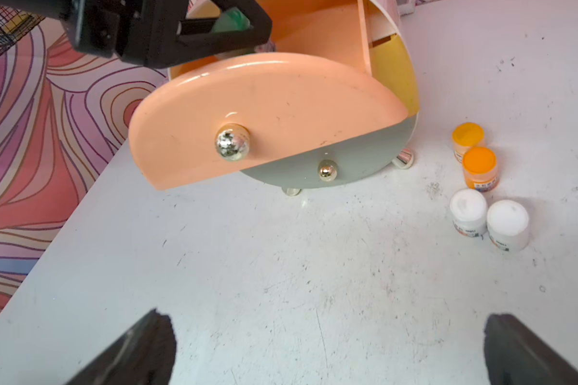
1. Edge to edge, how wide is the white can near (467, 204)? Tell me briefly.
The white can near (467, 204) is approximately 3.1 centimeters in width.
